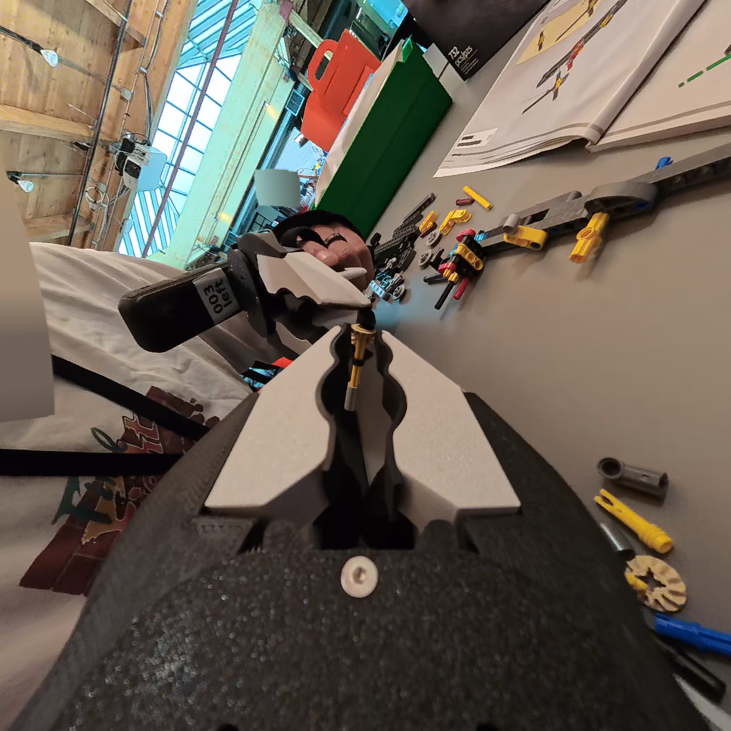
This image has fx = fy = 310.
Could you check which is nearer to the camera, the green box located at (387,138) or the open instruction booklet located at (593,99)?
The closer one is the open instruction booklet.

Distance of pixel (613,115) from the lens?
Maybe 16.9 cm.

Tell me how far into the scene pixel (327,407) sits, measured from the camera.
About 9.5 cm.

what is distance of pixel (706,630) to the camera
I'd say 7.3 cm.

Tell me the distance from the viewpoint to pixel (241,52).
That's 496.4 cm.

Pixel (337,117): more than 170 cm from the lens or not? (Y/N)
N

